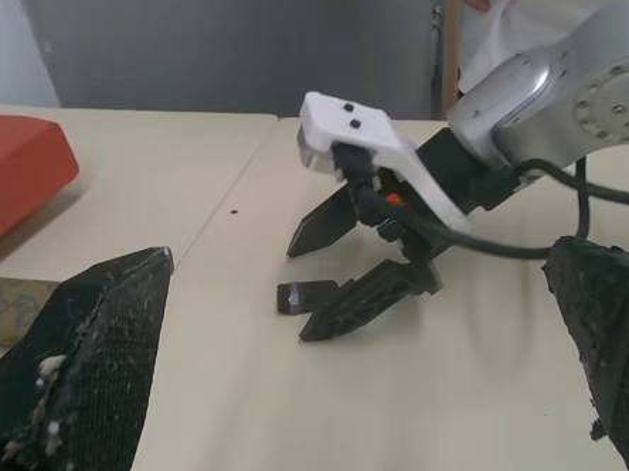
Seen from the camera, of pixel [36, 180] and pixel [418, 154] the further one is pixel [36, 180].
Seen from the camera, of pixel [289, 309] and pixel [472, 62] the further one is pixel [472, 62].
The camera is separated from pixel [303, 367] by 30.2 cm.
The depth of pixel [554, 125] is 26.6 cm.
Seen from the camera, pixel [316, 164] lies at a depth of 29.2 cm.
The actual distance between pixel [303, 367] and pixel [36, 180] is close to 26.9 cm.
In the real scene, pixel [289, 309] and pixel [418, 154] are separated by 11.6 cm, point to point.
